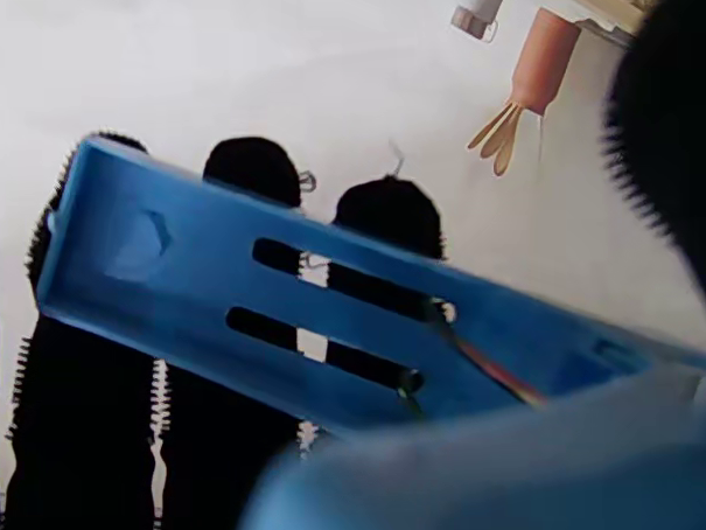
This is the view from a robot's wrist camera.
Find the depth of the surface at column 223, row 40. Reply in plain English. The camera sees the surface at column 223, row 40 at a depth of 22.5 inches.
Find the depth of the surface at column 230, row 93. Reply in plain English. The camera sees the surface at column 230, row 93 at a depth of 23.1 inches.
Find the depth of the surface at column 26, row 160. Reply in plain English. The camera sees the surface at column 26, row 160 at a depth of 19.8 inches.
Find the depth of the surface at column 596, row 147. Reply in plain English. The camera sees the surface at column 596, row 147 at a depth of 33.2 inches.
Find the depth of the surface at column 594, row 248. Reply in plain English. The camera sees the surface at column 594, row 248 at a depth of 34.5 inches.
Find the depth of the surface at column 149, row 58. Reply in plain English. The camera sees the surface at column 149, row 58 at a depth of 21.3 inches.
